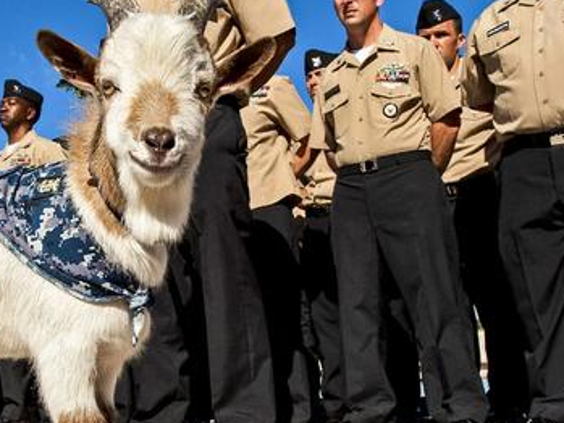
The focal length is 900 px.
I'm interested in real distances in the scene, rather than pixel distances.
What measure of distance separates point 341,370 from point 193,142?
505 centimetres

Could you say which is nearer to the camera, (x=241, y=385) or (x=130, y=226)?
(x=130, y=226)

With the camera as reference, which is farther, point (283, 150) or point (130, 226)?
point (283, 150)

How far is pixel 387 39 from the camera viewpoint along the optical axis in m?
6.85

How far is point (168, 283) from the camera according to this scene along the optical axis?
5160 millimetres

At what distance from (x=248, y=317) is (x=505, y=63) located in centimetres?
238

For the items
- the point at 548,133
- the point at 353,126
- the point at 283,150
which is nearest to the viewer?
the point at 548,133

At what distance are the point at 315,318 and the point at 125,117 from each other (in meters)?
5.26

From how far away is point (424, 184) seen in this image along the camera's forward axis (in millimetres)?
6172

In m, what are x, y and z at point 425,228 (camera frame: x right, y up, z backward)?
(0.95, -0.11, -6.08)

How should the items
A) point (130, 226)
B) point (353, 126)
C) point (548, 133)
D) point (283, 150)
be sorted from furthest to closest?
point (283, 150)
point (353, 126)
point (548, 133)
point (130, 226)

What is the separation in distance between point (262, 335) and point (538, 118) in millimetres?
2151

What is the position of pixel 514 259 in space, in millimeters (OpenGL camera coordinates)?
(1486, -303, -5912)

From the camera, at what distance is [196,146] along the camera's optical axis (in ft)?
10.5

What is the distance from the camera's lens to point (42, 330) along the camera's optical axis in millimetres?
3189

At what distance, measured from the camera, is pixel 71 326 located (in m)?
3.15

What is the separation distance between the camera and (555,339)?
5623mm

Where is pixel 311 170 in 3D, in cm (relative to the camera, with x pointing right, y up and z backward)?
(29, 41, -903)

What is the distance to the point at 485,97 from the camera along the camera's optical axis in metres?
6.19

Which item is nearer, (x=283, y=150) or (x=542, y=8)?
(x=542, y=8)

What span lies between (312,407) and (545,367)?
2.45 metres

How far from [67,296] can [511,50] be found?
362cm

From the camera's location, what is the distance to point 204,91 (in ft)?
11.2
